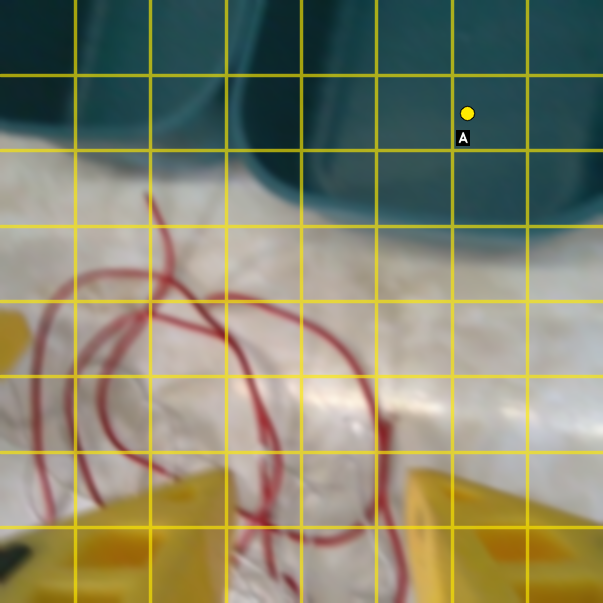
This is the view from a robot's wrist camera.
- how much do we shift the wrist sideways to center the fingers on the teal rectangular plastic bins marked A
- 0.074 m to the right
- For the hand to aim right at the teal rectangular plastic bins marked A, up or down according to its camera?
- up
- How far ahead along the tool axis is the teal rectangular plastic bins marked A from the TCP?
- 0.190 m
